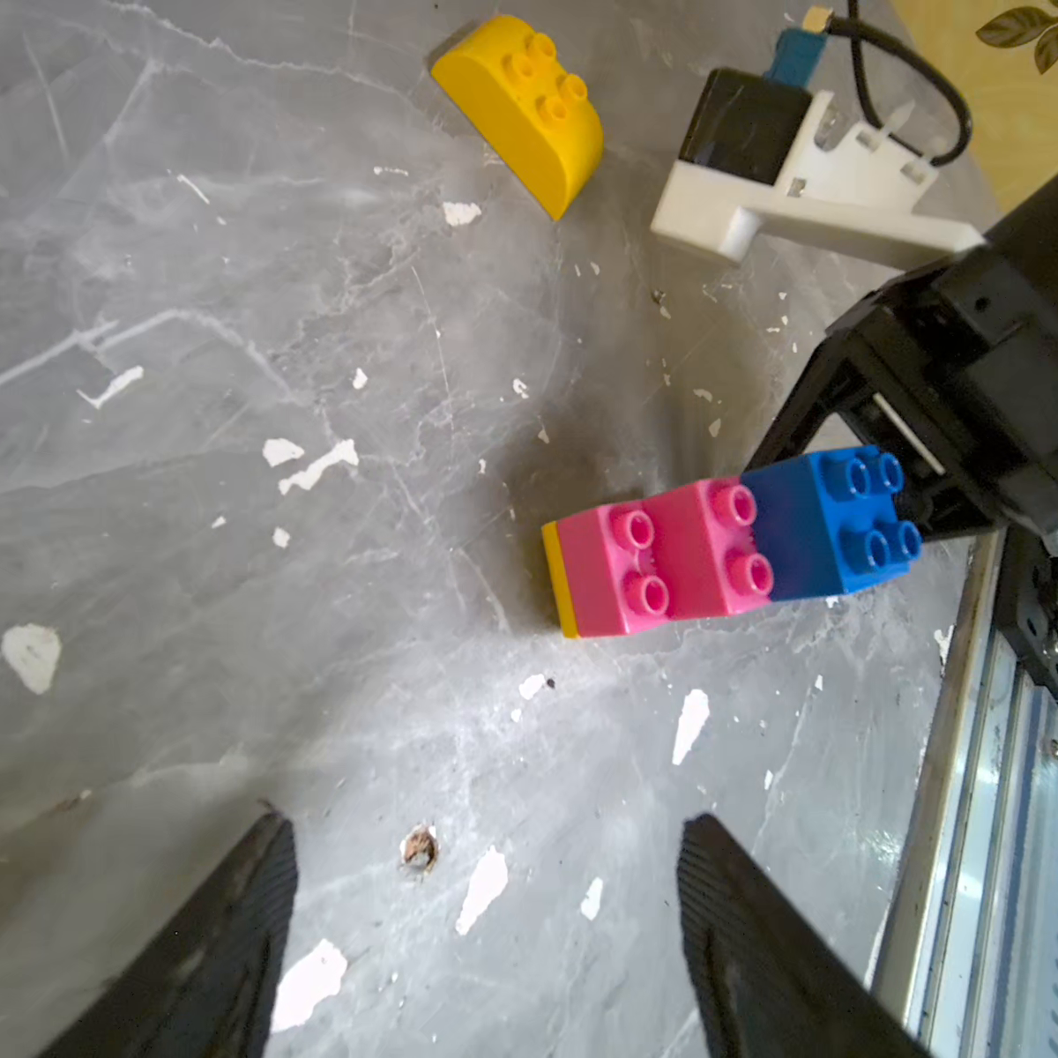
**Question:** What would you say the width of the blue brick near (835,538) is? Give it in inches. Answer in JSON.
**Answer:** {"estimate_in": 1.4}

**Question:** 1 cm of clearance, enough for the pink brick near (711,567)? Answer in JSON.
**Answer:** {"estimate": false}

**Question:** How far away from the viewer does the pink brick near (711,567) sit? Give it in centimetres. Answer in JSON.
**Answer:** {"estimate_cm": 14.2}

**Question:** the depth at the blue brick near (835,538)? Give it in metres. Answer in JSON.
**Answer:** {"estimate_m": 0.134}

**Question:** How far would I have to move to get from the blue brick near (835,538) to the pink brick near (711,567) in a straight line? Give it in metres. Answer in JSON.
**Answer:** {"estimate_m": 0.027}

